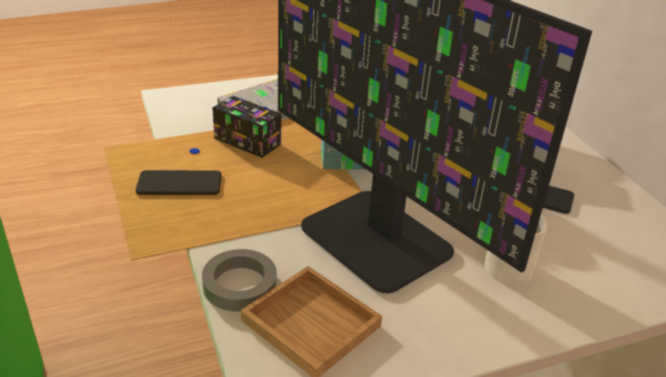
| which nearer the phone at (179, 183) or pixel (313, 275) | Pixel (313, 275) |
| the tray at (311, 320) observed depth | 0.969 m |
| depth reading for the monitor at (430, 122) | 0.923 m |
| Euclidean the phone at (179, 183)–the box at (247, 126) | 0.174 m |
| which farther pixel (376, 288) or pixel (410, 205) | Pixel (410, 205) |
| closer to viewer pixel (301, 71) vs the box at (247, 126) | Pixel (301, 71) |
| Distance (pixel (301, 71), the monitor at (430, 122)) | 0.286 m |
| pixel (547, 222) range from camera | 1.191 m |
